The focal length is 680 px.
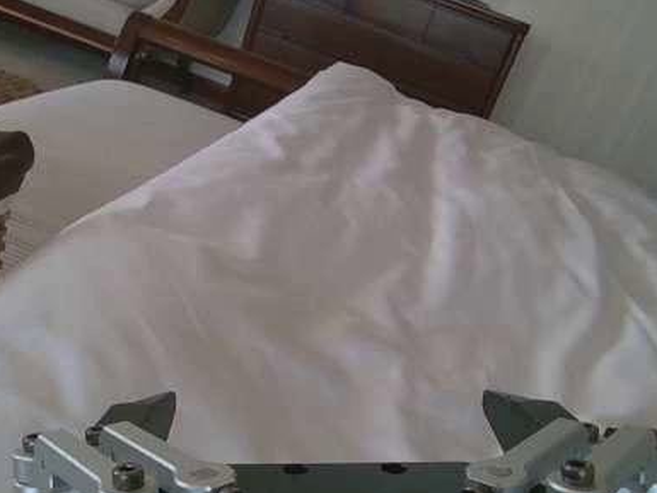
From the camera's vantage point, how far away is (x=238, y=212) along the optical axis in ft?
1.70

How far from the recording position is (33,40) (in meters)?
3.20

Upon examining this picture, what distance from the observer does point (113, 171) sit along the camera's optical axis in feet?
3.33

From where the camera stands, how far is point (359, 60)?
293.1 centimetres

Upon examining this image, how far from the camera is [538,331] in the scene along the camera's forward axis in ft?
1.89

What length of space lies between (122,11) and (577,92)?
7.043ft

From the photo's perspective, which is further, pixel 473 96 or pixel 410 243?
pixel 473 96

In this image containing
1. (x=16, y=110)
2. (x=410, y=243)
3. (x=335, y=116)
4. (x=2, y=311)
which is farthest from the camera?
(x=16, y=110)

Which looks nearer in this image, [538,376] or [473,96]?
[538,376]

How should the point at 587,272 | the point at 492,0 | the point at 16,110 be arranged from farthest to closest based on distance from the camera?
the point at 492,0, the point at 16,110, the point at 587,272

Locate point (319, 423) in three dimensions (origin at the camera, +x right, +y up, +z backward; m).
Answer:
(-0.005, -0.091, -0.345)

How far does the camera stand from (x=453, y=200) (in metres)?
0.82

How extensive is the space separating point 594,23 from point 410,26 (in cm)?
96.6

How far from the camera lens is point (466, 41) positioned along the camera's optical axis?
2.85 metres

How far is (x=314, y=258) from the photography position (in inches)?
20.48

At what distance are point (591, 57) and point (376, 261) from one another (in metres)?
3.07

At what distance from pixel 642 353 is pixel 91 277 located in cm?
46.7

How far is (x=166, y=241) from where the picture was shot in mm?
419

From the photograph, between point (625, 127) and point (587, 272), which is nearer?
point (587, 272)

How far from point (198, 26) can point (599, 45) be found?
6.128 ft

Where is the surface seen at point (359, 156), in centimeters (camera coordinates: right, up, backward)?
(3.8, 11.5, -86.3)

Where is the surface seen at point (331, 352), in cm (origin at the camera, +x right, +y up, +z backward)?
(0.2, -6.5, -41.2)

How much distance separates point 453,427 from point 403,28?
2.69 m
